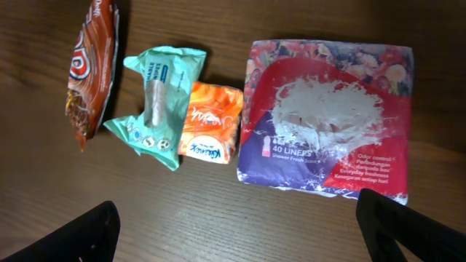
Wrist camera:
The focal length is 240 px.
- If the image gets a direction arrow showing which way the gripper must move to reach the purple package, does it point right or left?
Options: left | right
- right
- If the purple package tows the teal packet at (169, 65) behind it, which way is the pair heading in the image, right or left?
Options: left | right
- right
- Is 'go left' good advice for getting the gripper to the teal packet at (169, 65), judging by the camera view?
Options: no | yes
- yes
